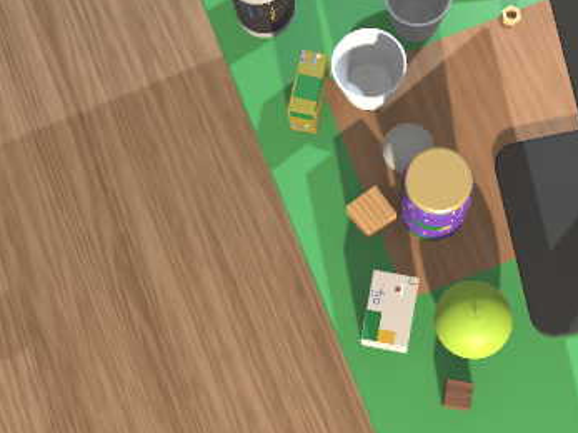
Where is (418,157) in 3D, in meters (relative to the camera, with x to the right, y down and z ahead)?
(0.131, -0.060, 1.346)

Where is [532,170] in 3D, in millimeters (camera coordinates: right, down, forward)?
(270, -51, 1478)

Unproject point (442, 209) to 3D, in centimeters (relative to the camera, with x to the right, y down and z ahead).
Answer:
(15.3, -0.8, 133.4)

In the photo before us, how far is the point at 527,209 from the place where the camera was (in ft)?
4.82

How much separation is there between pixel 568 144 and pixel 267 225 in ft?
2.58

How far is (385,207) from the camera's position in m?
1.45

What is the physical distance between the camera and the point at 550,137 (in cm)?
148.4

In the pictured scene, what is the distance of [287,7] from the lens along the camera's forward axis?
4.868ft

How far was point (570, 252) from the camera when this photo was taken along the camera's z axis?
145.7 cm

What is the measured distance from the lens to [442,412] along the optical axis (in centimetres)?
144.2

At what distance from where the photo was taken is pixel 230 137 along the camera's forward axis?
7.269 feet

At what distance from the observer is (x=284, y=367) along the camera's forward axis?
2134 mm

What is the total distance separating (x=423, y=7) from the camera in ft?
5.02
